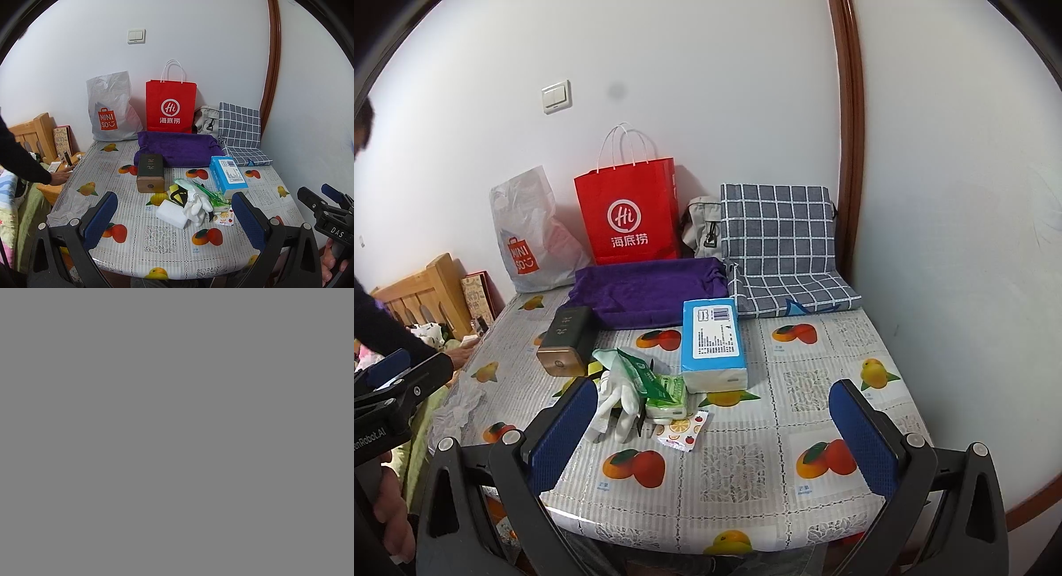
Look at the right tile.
How much further from the camera does the grey checked cushion at 778,247 appear to be than the blue tissue pack at 712,343? Tell me briefly.
It's 20.7 centimeters deeper.
Range to the folded purple towel at 650,288? Tell me briefly.
About 61.9 centimeters.
depth of the green tissue pack at 662,393
Tell me briefly.
I'd say 34.2 centimeters.
